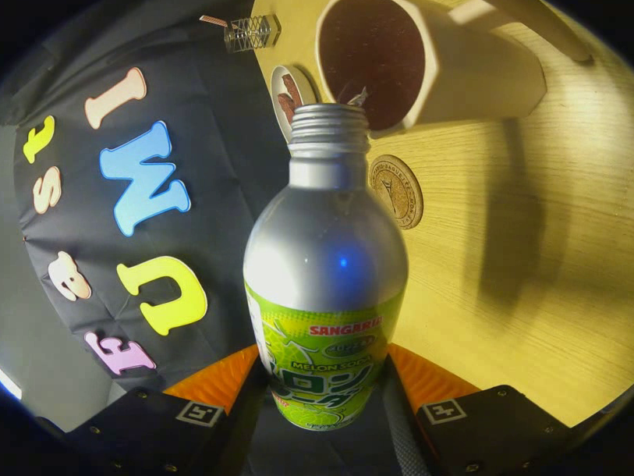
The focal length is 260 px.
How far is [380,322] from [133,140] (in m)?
0.910

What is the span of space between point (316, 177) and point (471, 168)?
16.0cm

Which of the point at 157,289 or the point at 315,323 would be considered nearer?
the point at 315,323

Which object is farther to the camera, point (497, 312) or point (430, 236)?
point (430, 236)

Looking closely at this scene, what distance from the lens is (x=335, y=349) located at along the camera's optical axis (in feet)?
0.284

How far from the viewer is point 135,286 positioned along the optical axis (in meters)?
0.720

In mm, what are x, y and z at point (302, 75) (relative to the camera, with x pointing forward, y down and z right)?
(327, -297, -24)

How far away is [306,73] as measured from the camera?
1.134ft

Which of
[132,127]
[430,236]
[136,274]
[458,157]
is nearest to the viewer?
[458,157]

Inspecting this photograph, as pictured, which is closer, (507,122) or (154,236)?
(507,122)

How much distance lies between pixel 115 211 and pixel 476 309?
3.197 ft

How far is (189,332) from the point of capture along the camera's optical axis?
0.787 metres

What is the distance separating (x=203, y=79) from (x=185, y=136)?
0.753 feet

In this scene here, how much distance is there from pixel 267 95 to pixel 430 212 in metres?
0.680

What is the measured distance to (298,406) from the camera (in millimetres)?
110

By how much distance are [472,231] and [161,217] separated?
2.631ft

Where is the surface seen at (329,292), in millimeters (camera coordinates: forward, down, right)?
(77, 19, 4)

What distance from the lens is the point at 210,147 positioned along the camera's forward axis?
2.202ft

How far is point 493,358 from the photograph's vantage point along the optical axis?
0.208 m

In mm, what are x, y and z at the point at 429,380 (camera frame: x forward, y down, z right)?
(91, 74, 51)

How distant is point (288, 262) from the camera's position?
78mm

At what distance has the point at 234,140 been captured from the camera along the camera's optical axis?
2.223 ft

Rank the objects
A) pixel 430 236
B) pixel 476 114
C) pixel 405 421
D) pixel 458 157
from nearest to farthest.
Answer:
1. pixel 405 421
2. pixel 476 114
3. pixel 458 157
4. pixel 430 236
